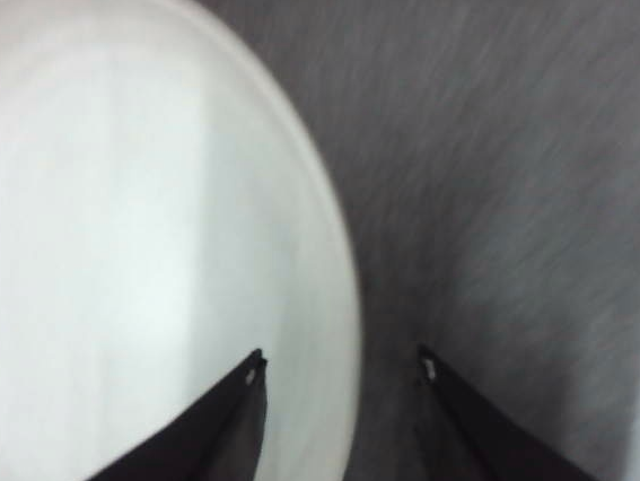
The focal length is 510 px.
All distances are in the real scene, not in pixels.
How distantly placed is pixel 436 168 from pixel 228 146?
6.3cm

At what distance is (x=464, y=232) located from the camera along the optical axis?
131 mm

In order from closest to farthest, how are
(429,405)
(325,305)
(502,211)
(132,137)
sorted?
(429,405)
(502,211)
(325,305)
(132,137)

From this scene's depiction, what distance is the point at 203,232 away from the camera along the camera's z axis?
0.161 m

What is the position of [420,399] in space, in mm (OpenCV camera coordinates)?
(22, 35, 111)

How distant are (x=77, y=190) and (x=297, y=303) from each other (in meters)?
0.093

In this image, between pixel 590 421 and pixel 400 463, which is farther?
pixel 400 463

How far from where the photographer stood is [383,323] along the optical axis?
0.143 meters

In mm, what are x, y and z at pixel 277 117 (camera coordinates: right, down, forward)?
(-12, -36, 149)

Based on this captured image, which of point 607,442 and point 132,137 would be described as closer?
point 607,442

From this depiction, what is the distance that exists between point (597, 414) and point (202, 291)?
114 millimetres

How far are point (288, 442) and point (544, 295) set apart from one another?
0.085 meters

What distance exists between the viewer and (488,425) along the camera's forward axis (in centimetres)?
8.8

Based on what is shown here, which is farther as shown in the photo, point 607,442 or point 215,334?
point 215,334

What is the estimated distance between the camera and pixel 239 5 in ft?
0.510

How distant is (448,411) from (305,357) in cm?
6.2

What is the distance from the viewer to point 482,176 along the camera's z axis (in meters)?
0.128

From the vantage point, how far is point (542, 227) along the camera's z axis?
122 mm

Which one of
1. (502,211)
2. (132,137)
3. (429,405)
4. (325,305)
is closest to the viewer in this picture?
(429,405)

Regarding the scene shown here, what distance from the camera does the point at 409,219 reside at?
13.7cm

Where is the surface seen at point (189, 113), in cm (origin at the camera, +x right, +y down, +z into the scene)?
(-4.0, -3.9, 16.1)

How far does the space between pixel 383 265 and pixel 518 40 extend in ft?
0.215

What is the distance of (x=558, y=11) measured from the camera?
117 millimetres
